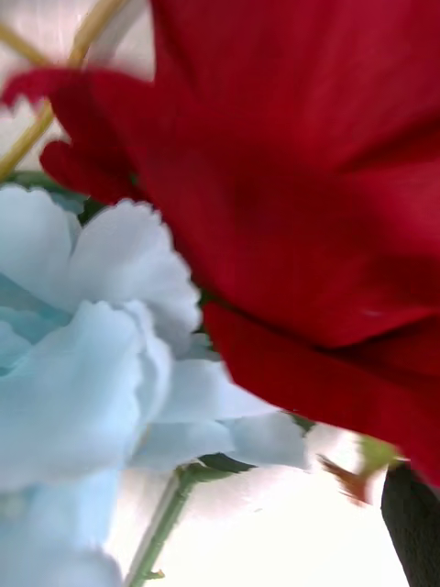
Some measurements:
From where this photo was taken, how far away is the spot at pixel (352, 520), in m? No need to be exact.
Somewhere near 0.14 m.

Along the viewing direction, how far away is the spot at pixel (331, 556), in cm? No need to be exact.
About 15 cm from the camera.

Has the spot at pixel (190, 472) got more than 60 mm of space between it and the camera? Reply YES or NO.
YES

